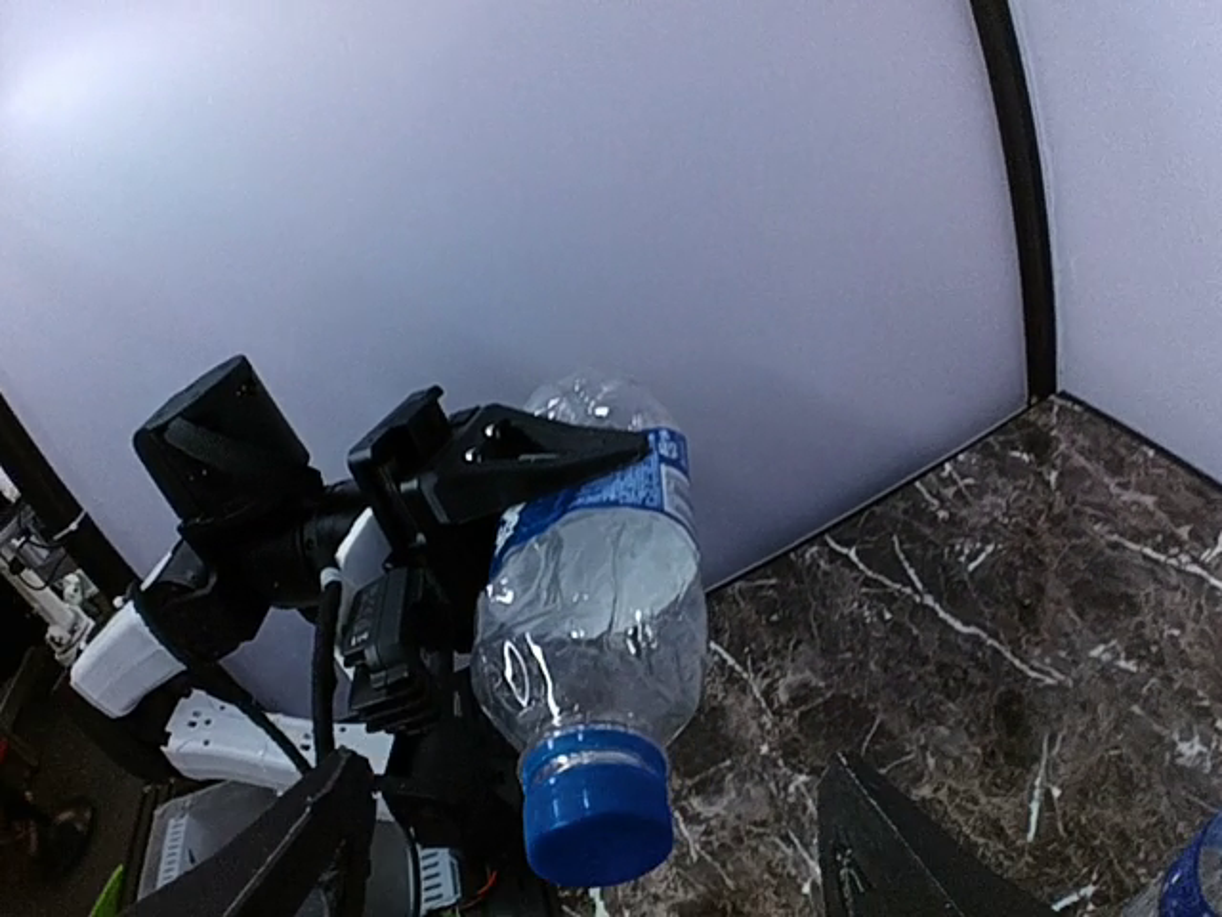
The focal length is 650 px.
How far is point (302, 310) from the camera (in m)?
0.468
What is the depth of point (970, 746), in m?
0.395
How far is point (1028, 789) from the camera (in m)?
0.347
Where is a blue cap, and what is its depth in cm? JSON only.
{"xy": [596, 810], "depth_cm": 10.9}
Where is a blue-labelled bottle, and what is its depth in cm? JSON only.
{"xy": [592, 629], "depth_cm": 14.9}
